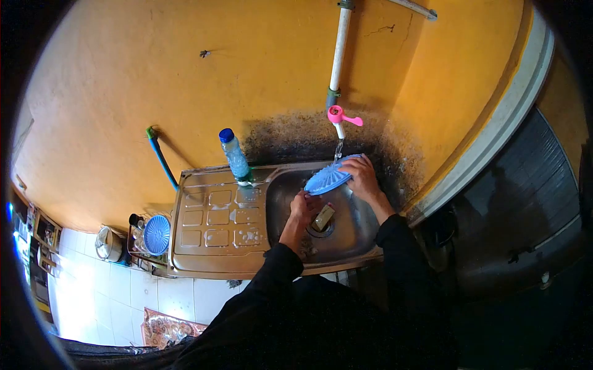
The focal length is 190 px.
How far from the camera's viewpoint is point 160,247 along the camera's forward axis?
2.221ft

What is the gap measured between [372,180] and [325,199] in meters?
0.305

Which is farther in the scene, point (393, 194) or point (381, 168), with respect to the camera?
point (381, 168)

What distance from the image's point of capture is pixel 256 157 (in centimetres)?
64.6

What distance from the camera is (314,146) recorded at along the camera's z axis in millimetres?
640

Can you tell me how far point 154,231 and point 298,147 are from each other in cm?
81.0

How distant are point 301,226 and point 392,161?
0.361 m

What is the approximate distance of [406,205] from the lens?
1.681 ft

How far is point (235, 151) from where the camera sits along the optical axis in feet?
1.745

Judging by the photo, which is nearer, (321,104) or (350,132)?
(321,104)

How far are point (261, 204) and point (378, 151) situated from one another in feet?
1.483

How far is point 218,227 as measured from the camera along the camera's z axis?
550mm

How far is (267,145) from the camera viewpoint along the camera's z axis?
60.7 cm

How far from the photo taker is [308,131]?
57.6 centimetres

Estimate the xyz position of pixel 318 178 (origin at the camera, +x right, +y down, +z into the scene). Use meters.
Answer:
(0.044, -0.024, 0.563)

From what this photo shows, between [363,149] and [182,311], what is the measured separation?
5.513ft

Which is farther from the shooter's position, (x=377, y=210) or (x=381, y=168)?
(x=381, y=168)

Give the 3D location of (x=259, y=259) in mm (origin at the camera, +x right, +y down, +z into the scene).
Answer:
(-123, 206, 505)

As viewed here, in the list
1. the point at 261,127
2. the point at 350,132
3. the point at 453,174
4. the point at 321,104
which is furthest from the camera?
the point at 350,132

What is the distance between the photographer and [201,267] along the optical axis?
481mm

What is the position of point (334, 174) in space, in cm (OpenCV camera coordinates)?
(8.7, -3.6, 51.6)

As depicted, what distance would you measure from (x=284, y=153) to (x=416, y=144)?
16.65 inches

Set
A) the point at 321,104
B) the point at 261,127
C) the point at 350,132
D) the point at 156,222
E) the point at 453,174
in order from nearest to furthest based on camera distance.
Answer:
1. the point at 453,174
2. the point at 321,104
3. the point at 261,127
4. the point at 350,132
5. the point at 156,222
